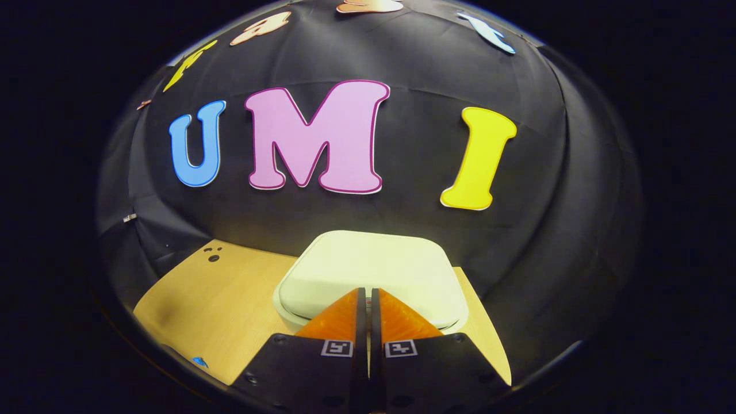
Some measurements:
In the actual world, the surface at (255, 161) is how far from the surface at (366, 161)?
A) 16 centimetres B) 9 centimetres C) 29 centimetres D) 51 centimetres
C
The surface at (366, 161) — depth?
A) 39 centimetres B) 10 centimetres C) 20 centimetres D) 79 centimetres
A
In this image, which is closer: the surface at (318, 115) or the surface at (255, 161)?
A) the surface at (318, 115) B) the surface at (255, 161)
A
Let me know the depth of the surface at (420, 125).
A) 61 centimetres B) 34 centimetres
B
